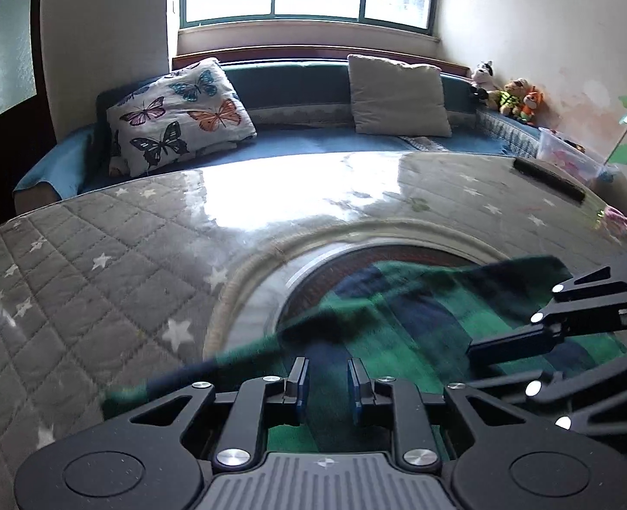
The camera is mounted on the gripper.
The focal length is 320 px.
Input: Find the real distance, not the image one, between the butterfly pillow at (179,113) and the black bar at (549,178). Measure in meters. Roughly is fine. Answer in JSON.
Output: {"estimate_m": 1.35}
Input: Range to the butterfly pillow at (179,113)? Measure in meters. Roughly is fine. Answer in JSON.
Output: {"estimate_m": 1.22}
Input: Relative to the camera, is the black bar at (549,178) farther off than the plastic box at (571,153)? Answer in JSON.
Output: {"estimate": false}
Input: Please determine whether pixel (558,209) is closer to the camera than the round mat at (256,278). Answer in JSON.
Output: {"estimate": false}
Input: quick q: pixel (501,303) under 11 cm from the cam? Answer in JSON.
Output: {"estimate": false}
